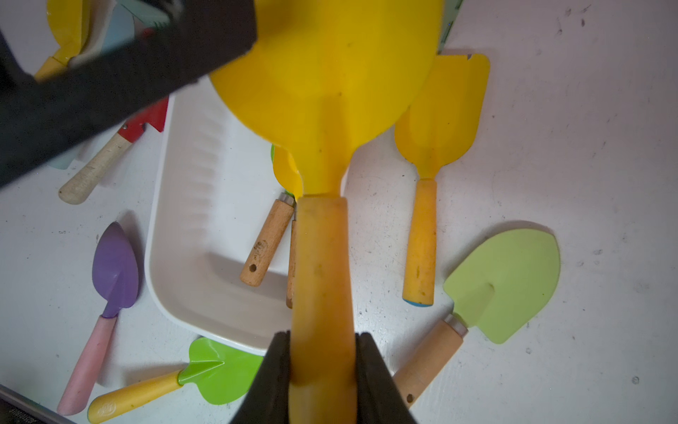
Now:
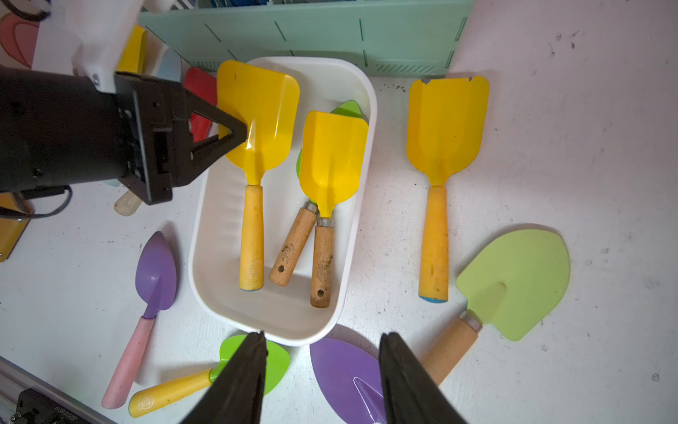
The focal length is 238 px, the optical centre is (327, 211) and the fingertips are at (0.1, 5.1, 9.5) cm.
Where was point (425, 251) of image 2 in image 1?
[411, 250]
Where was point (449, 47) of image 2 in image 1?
[447, 17]
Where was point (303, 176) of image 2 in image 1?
[278, 163]
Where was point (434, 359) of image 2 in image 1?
[417, 367]
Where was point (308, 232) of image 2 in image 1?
[283, 227]
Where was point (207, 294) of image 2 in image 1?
[168, 296]
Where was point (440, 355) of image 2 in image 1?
[424, 363]
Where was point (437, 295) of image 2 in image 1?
[422, 300]
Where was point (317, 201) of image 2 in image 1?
[294, 192]
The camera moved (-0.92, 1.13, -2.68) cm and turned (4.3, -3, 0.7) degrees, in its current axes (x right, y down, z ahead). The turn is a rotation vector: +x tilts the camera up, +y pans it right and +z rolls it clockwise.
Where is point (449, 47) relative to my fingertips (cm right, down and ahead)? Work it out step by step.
In image 1: (447, 17)
Lens distortion: small
Without the rotation = (447, 17) rotated by (-4.3, 3, -0.7) degrees = (453, 39)
Parallax in y = 39 - 47 = -8 px, too small to triangulate
Estimated depth ≈ 21.8 cm
Right of the camera ≈ 11.3 cm
Down from the camera ≈ -14.0 cm
Offset = (right, down, depth) - fingertips = (11.3, -14.0, 21.8) - (0.1, 5.1, 9.5) = (11.2, -19.1, 12.3) cm
Would closing now pinch that exact spot? no
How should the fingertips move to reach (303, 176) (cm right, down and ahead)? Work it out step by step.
In image 1: (278, 163)
Lens distortion: small
Without the rotation = (278, 163) rotated by (-4.3, 3, -0.7) degrees = (291, 182)
Parallax in x = 291 - 303 = -12 px
Pixels from centre = 291 - 327 = -36 px
Depth = (focal length · move right - pixels from centre · move ahead) / parallax = (238 · (-0.92) - (-36) · (-2.68)) / (-12) = (-218.96 - 96.48) / (-12) = -315.44 / (-12) = 26.3 cm
Right of the camera ≈ -2.7 cm
Down from the camera ≈ -3.6 cm
Offset = (right, down, depth) - fingertips = (-2.7, -3.6, 26.3) - (0.1, 5.1, 9.5) = (-2.8, -8.7, 16.8) cm
Would closing now pinch that exact spot? no
